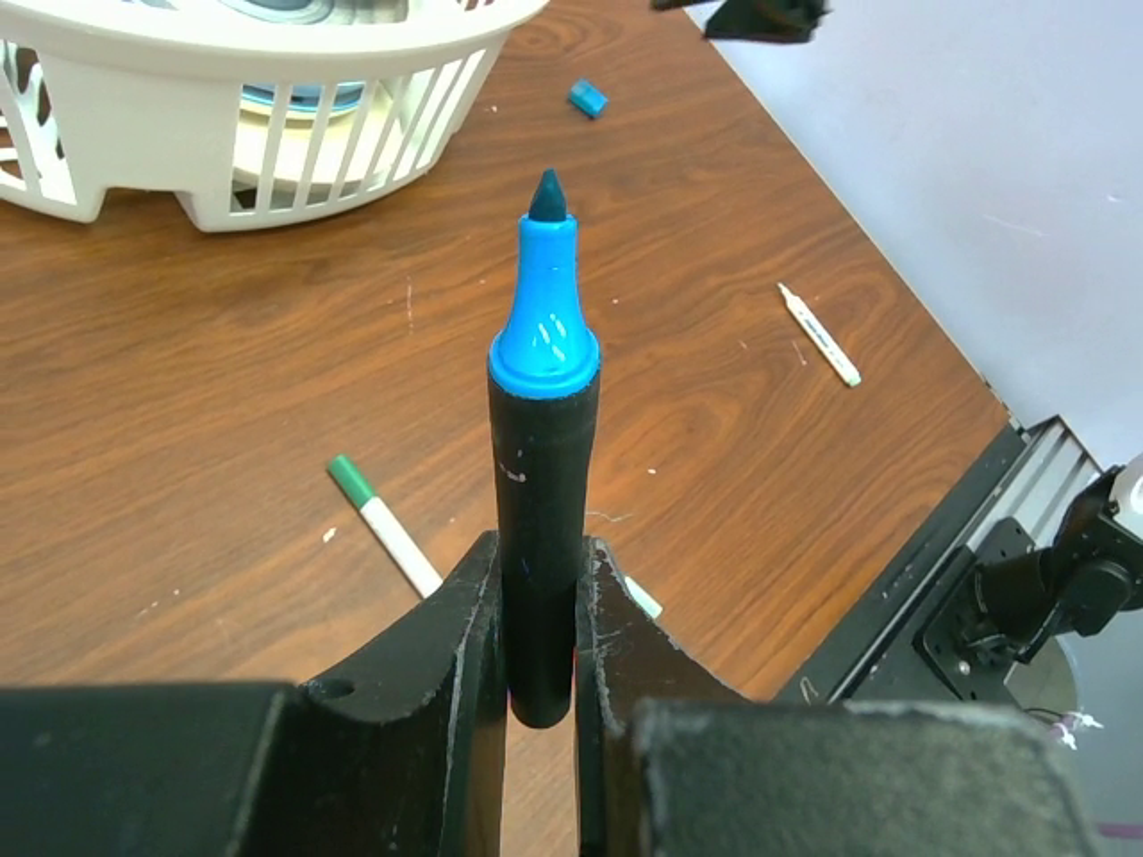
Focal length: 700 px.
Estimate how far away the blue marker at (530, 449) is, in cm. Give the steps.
True size: about 1.4 cm
Edges: (493, 449), (592, 449)
Size in pixels = 592 - 493 = 99 px
Distance from the camera = focal length * true size / size in pixels = 700 * 1.4 / 99 = 9.9 cm
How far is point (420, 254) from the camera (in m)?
0.47
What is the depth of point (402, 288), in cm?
44.9
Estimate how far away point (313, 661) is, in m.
0.33
